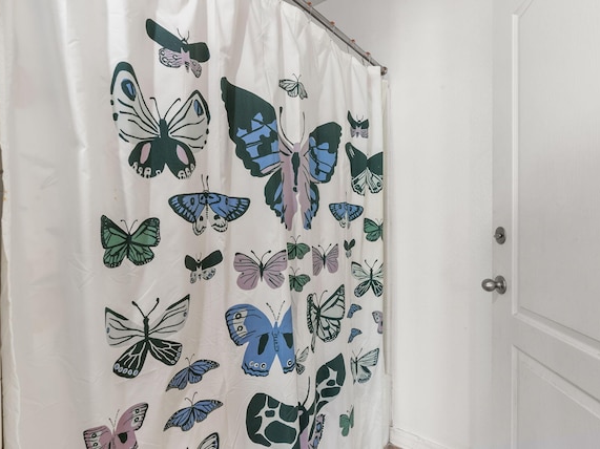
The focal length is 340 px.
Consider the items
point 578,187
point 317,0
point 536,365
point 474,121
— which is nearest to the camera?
point 578,187

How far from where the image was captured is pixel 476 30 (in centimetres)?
134

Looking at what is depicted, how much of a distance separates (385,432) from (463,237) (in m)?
0.92

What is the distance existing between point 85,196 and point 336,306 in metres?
0.87

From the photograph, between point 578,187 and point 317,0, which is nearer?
point 578,187

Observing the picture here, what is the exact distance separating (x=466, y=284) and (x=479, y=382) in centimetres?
39

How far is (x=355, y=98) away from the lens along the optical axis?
4.44 feet

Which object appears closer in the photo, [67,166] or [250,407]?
[67,166]

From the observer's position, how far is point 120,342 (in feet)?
2.31

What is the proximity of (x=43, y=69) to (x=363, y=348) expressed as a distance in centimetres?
132

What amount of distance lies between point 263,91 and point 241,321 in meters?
0.63

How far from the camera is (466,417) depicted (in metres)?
1.39

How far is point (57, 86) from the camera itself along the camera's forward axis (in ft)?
2.08

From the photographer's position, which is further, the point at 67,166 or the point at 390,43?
the point at 390,43

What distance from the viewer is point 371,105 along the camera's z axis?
1435mm

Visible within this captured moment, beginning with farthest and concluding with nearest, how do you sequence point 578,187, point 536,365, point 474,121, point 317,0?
1. point 317,0
2. point 474,121
3. point 536,365
4. point 578,187

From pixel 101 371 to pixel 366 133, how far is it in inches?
46.0

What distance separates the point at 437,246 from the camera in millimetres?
1459

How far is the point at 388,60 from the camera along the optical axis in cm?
158

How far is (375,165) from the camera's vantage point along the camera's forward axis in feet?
4.68

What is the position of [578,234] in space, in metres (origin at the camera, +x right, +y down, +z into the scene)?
(0.66, 0.02, 0.79)

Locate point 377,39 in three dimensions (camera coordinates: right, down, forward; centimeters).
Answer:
(37, -88, 161)

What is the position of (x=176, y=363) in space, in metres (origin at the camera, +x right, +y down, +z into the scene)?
(-0.28, 0.32, 0.80)
